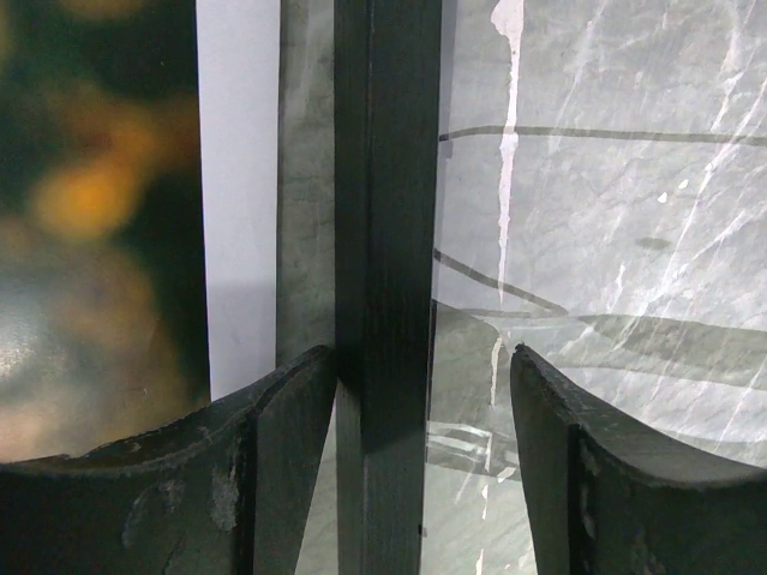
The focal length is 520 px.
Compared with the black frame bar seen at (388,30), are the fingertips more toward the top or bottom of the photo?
bottom
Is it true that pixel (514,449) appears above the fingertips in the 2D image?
no
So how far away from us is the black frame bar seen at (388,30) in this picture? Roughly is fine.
12 centimetres
